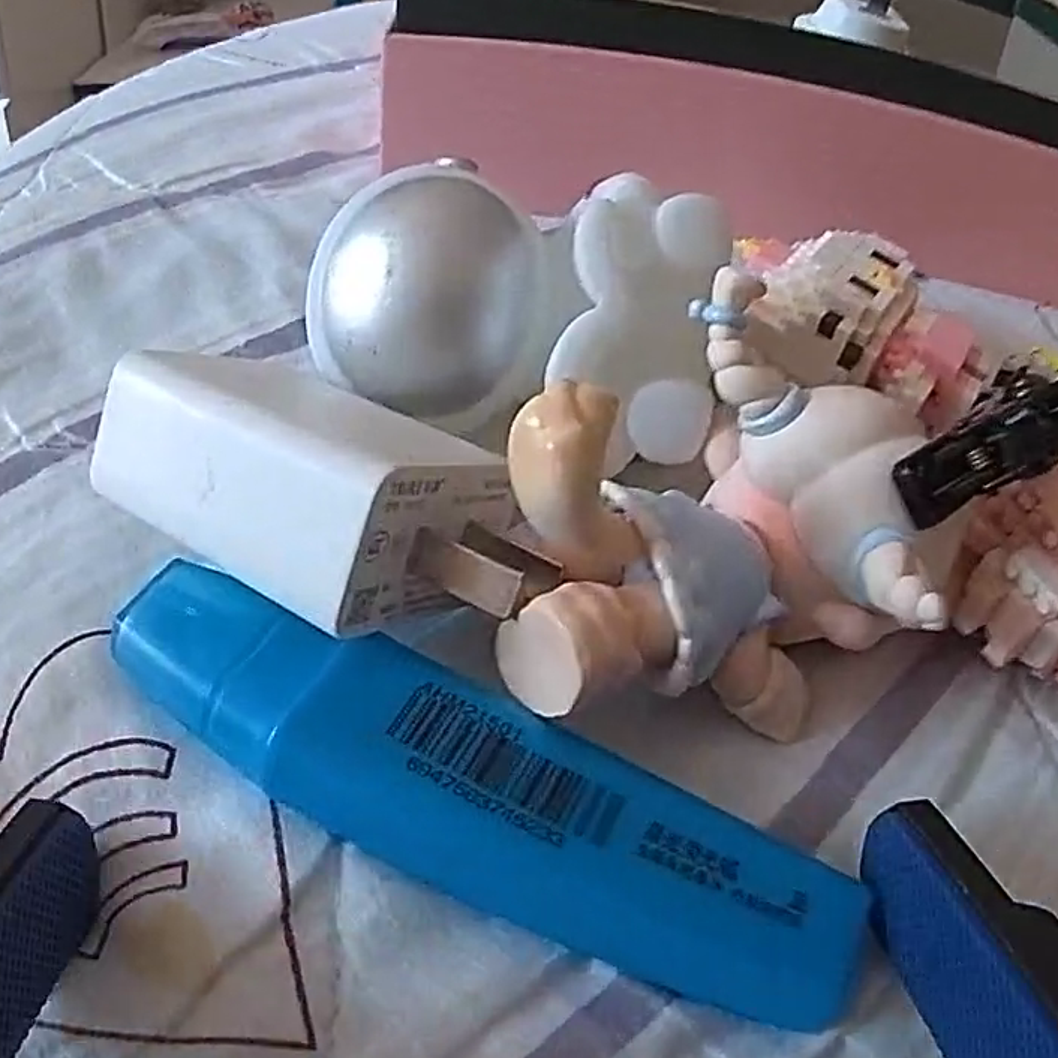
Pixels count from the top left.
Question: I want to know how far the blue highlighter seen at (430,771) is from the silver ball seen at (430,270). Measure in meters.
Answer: 0.079

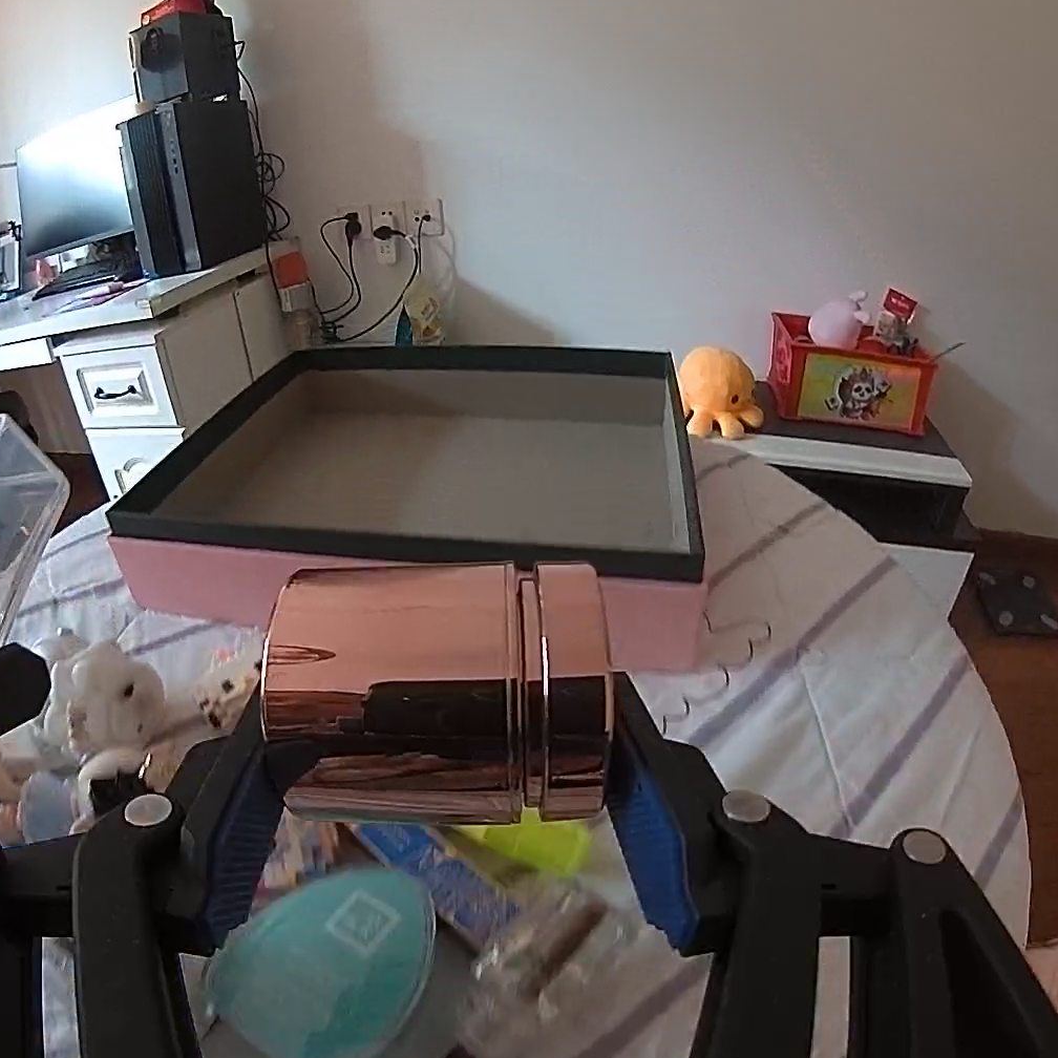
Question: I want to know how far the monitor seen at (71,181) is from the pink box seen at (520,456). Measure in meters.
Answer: 1.626

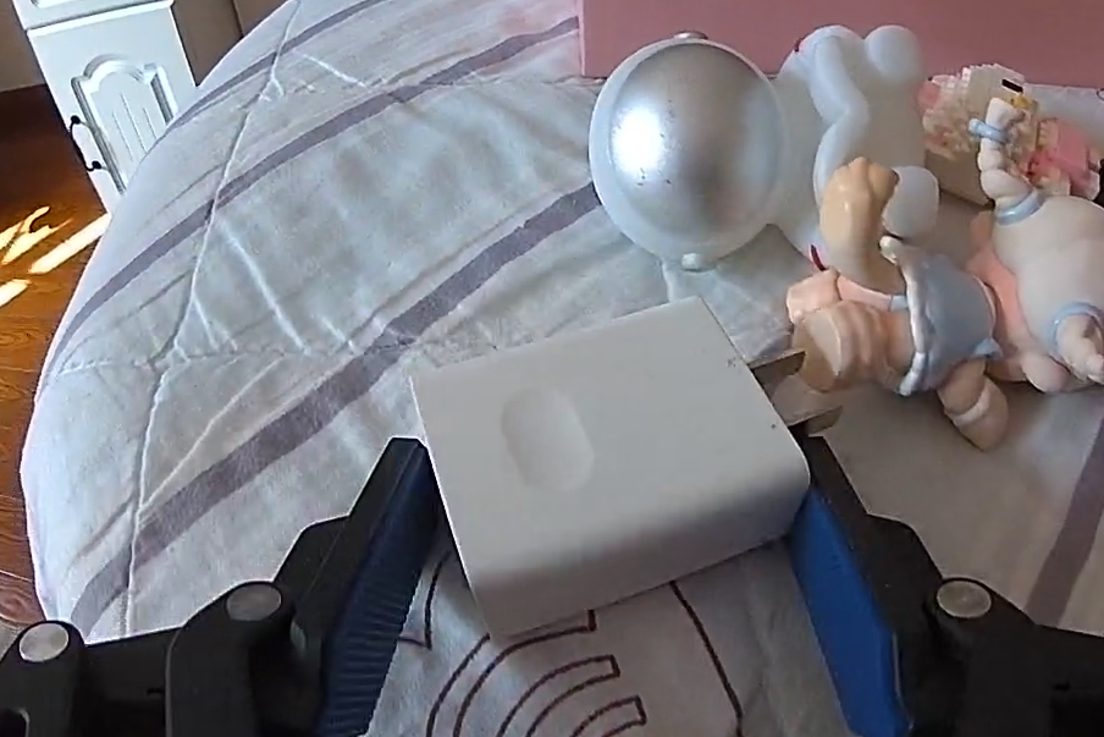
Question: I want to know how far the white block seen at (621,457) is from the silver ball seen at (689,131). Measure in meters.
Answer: 0.064

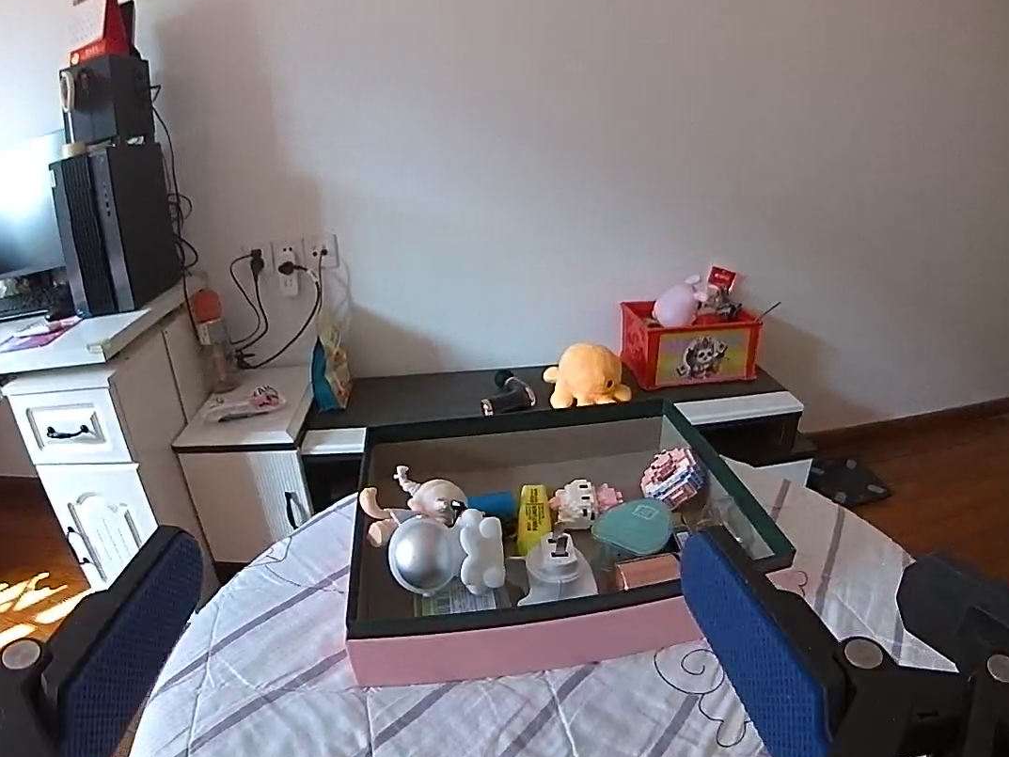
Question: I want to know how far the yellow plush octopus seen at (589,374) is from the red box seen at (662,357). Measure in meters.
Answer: 0.222

